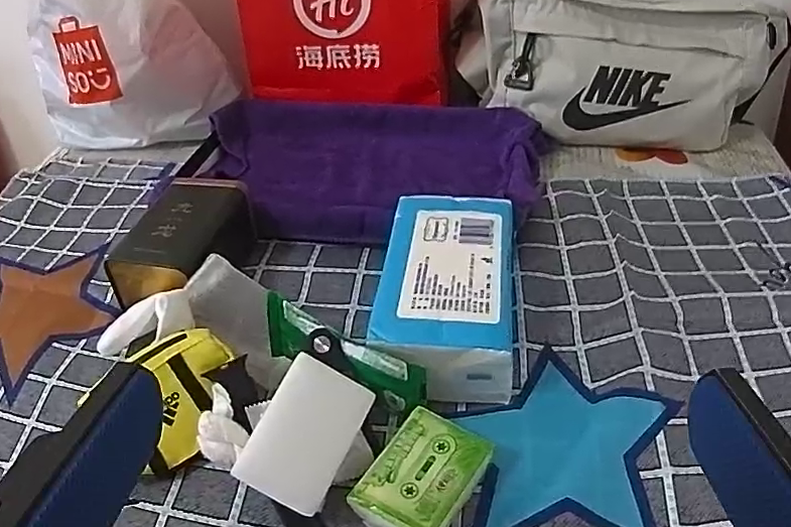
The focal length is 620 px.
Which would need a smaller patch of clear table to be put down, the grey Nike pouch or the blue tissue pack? The blue tissue pack
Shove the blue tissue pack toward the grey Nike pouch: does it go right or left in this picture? Right
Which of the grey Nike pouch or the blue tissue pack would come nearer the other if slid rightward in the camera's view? The blue tissue pack
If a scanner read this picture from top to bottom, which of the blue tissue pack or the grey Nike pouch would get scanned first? The grey Nike pouch
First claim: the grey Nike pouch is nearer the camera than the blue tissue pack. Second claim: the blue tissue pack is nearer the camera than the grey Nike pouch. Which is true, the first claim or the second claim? The second claim
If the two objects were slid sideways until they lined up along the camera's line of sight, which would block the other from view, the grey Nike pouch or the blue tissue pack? The blue tissue pack
